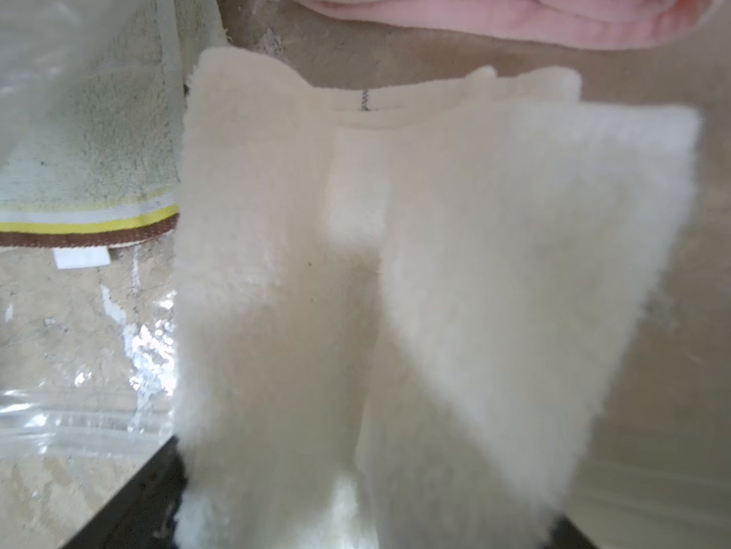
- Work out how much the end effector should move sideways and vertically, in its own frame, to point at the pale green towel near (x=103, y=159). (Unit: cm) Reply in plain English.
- The alignment correction needed for the pale green towel near (x=103, y=159) in the gripper's frame is 8.9 centimeters left and 5.8 centimeters up.
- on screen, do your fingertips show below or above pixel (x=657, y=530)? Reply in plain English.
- In the image, the fingertips are above pixel (x=657, y=530).
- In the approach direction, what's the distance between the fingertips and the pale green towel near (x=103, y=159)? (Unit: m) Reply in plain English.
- Measured along the approach axis, the fingertips are short of the pale green towel near (x=103, y=159) by 0.073 meters.
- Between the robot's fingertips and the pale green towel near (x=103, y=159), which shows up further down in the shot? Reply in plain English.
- In the shot, the robot's fingertips appear further down.
